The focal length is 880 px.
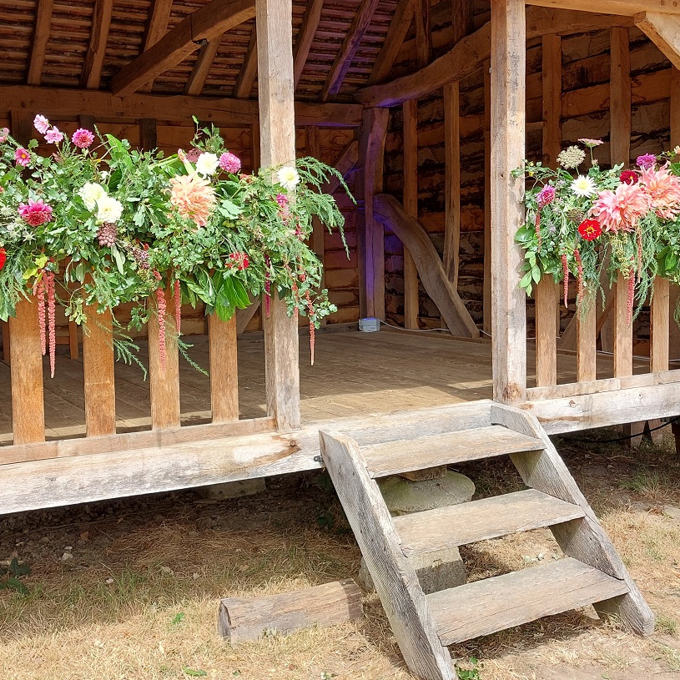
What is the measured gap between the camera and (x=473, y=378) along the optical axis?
18.6 feet

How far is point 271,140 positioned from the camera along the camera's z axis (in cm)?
383

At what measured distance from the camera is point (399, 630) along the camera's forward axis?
11.7ft

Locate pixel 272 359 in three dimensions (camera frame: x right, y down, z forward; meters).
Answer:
(-0.30, 0.09, 3.95)

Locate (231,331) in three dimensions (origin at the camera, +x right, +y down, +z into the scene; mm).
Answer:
(-474, -37, 3818)

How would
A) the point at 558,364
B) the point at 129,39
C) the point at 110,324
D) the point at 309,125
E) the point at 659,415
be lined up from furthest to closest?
the point at 309,125 > the point at 129,39 > the point at 558,364 > the point at 659,415 > the point at 110,324

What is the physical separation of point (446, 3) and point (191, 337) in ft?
12.7

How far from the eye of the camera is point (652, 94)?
636cm

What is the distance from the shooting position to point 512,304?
4.52 m

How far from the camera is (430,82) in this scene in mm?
7865

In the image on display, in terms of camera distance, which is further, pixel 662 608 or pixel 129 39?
pixel 129 39

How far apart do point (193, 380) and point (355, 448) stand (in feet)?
6.73

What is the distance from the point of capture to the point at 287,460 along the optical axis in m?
4.00

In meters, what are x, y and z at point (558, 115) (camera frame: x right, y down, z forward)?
(1.74, -1.79, 7.01)

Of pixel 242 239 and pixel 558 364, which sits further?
pixel 558 364

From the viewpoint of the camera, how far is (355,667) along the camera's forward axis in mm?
3656

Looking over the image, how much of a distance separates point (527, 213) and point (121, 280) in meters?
2.19

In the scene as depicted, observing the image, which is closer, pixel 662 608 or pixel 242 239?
pixel 242 239

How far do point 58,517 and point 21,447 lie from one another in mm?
2390

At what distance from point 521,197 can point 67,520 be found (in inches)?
135

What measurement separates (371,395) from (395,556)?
1.66 meters

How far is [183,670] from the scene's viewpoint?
3625 millimetres

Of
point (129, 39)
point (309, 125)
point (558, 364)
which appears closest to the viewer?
point (558, 364)
